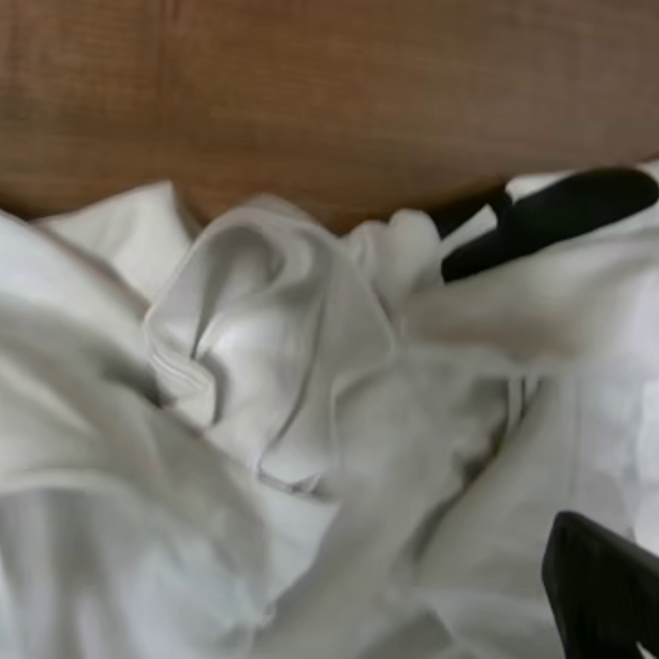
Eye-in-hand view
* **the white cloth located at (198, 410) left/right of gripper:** left
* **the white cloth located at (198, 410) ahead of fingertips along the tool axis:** 5.3 cm
